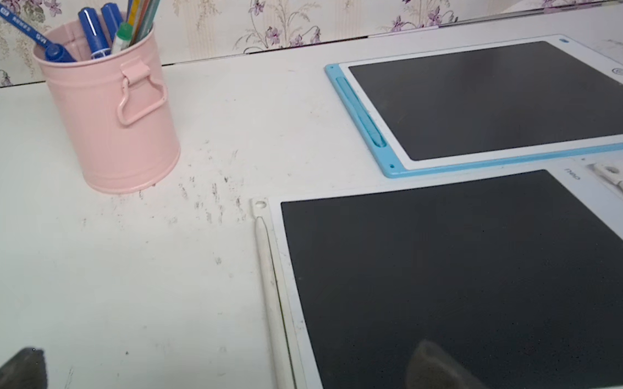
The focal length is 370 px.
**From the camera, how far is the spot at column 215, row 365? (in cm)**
Estimated at 20.9 centimeters.

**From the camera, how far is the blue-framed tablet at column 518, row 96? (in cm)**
Estimated at 40.2 centimeters.

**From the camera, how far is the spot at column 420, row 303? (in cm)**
Estimated at 24.5 centimeters.

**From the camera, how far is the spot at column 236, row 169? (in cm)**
Estimated at 31.9 centimeters.

